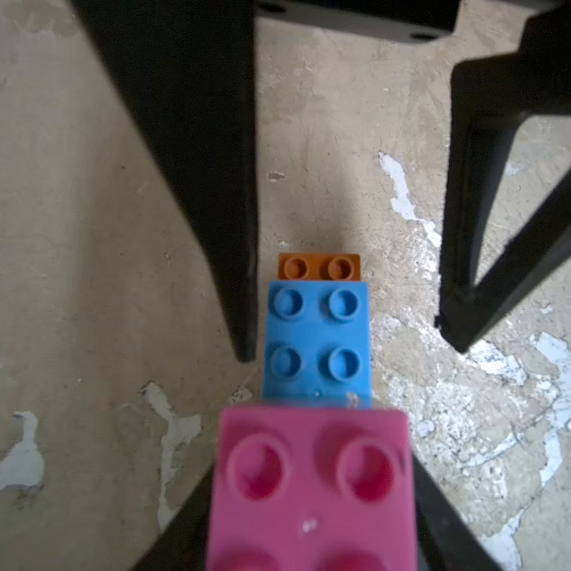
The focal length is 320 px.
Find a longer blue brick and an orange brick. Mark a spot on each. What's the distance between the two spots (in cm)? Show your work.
Longer blue brick: pixel (318, 322), depth ≈ 9.8 cm
Orange brick: pixel (299, 266), depth ≈ 11.6 cm
Gap in the image plane ≈ 1.8 cm
Depth gap = 11.6 - 9.8 = 1.8 cm
Straight-line distance = sqrt(gap in the image plane^2 + depth gap^2) = sqrt(1.8^2 + 1.8^2) = 2.5 cm
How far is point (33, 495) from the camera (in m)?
0.136
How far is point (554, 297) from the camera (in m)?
0.156
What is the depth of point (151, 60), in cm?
3.7
